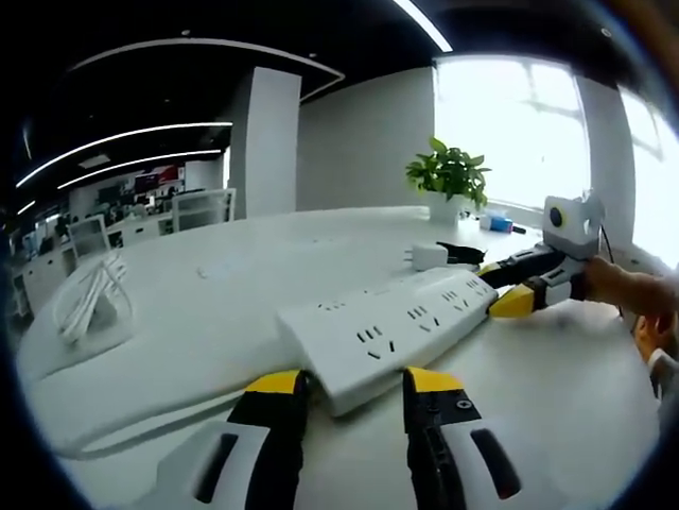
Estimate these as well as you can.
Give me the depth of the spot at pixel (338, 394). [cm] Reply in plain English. The spot at pixel (338, 394) sits 9.5 cm from the camera.
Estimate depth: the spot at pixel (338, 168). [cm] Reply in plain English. The estimated depth of the spot at pixel (338, 168) from the camera is 284.9 cm.
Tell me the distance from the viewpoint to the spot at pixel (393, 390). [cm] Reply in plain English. The distance from the camera to the spot at pixel (393, 390) is 11.9 cm.
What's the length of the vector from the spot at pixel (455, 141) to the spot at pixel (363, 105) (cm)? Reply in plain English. The vector from the spot at pixel (455, 141) to the spot at pixel (363, 105) has a length of 128.5 cm.
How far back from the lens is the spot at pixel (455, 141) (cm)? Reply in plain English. The depth at the spot at pixel (455, 141) is 188.1 cm.
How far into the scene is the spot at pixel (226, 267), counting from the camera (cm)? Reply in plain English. The depth of the spot at pixel (226, 267) is 31.6 cm.
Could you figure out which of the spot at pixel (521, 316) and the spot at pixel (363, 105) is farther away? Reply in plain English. Measured from the camera, the farther of the spot at pixel (521, 316) and the spot at pixel (363, 105) is the spot at pixel (363, 105).
